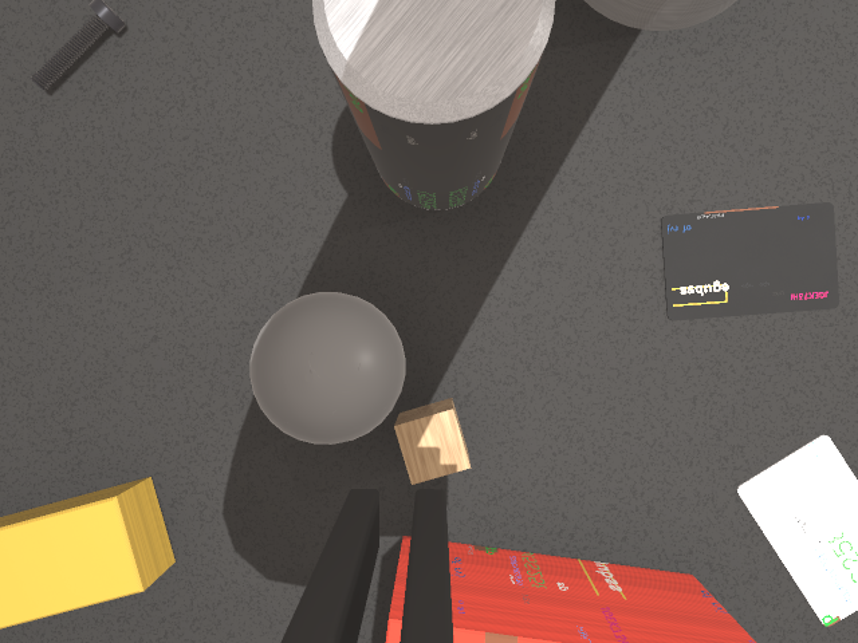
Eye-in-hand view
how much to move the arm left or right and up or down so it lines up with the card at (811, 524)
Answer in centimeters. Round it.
right: 20 centimeters, then down: 6 centimeters

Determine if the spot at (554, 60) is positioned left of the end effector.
no

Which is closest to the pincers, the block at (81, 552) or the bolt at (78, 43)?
the block

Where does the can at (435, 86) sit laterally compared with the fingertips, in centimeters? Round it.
right: 1 centimeter

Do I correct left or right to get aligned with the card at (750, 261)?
right

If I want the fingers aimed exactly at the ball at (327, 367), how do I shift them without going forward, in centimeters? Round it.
left: 3 centimeters, then up: 3 centimeters

